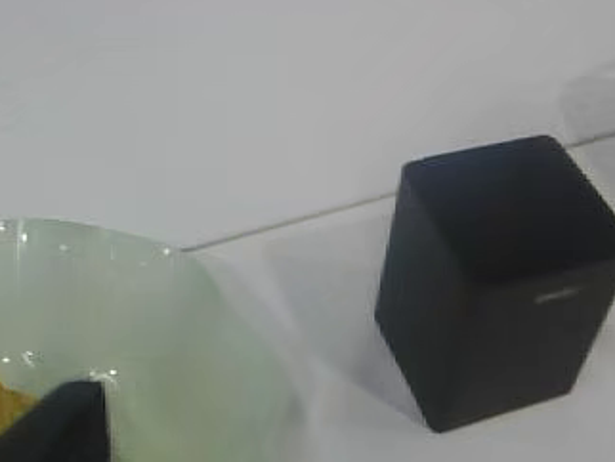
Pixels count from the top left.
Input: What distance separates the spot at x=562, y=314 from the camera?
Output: 37.6 centimetres
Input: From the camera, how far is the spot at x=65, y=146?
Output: 53.8 centimetres
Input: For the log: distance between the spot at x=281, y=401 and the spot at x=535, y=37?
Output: 37.3 centimetres
